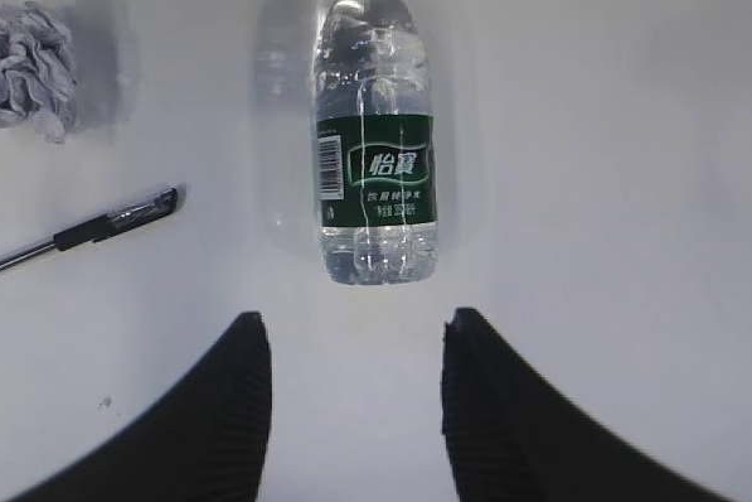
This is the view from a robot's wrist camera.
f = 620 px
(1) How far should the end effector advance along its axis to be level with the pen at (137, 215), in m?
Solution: About 0.208 m.
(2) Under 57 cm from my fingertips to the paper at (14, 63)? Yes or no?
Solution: Yes.
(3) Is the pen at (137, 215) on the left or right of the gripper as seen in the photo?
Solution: Left.
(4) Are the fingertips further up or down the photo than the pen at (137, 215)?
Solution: Down.
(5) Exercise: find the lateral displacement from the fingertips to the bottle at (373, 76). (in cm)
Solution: Right 1.2 cm.
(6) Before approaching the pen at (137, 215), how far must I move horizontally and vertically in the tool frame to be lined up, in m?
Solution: Left 0.115 m and down 0.075 m.
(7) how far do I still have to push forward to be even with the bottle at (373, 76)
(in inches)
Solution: About 7.7 in.
